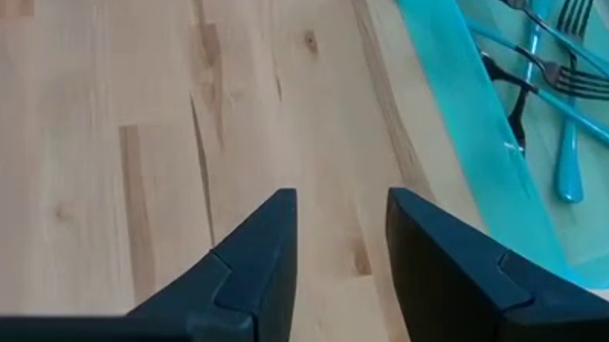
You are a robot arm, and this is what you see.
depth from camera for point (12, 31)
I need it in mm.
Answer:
Around 294 mm.
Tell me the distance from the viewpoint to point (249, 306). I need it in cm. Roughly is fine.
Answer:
Around 6 cm.
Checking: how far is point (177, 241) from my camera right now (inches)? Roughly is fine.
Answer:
Around 11 in.
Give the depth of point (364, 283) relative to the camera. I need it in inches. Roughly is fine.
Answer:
Around 11 in.
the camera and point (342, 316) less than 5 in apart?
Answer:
No.
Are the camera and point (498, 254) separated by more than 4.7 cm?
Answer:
Yes.
